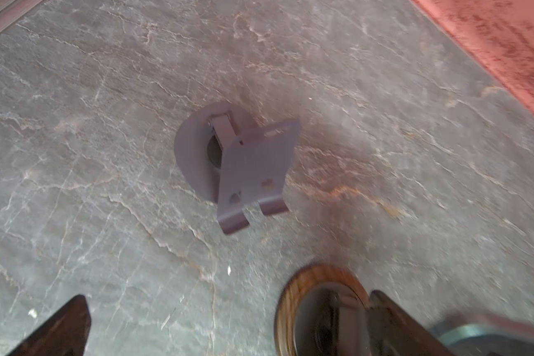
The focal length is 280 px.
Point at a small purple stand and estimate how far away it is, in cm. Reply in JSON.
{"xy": [237, 164], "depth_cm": 18.1}
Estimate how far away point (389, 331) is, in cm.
8.2
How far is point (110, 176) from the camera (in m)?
0.220
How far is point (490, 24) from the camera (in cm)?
36.2
